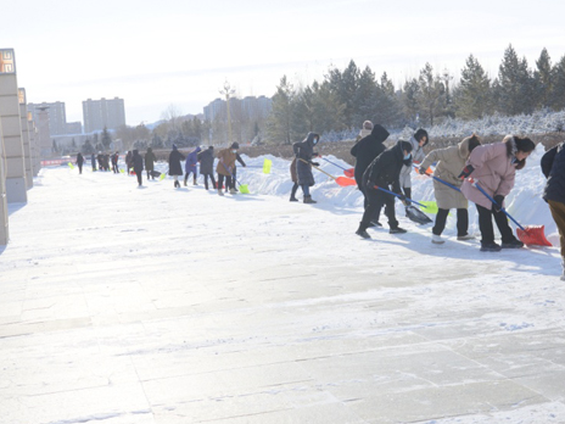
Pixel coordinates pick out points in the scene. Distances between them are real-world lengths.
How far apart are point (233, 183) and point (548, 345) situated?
18.7 meters

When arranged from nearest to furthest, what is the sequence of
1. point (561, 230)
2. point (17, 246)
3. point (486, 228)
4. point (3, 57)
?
point (561, 230), point (486, 228), point (17, 246), point (3, 57)

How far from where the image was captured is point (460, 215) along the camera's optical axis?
435 inches

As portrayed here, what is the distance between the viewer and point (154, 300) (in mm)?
7973

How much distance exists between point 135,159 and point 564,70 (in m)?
54.9

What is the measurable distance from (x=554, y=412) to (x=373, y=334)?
2069 mm

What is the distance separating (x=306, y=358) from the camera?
5.51m

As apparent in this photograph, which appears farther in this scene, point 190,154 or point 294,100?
point 294,100

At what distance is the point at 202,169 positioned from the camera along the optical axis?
27.5 metres

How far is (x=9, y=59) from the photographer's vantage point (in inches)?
1174

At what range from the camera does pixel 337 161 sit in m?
29.6

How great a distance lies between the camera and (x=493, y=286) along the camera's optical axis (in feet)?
25.0

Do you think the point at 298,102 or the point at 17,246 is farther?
the point at 298,102

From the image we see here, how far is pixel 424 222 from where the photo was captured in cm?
1323

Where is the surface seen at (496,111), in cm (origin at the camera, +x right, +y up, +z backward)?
(1938, 909, -7539)

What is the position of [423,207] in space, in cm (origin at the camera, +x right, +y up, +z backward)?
(229, 7, -1367)

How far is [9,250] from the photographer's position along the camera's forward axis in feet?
42.6

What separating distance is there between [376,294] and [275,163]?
27.1 m

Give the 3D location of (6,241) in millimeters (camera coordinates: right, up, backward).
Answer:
(-4362, -462, -13854)

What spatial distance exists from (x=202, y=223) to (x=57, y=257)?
394cm

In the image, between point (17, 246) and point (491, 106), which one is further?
point (491, 106)

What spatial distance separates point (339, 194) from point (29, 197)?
43.8 ft

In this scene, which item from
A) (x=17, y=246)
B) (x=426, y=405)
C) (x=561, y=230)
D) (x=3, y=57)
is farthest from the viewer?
(x=3, y=57)
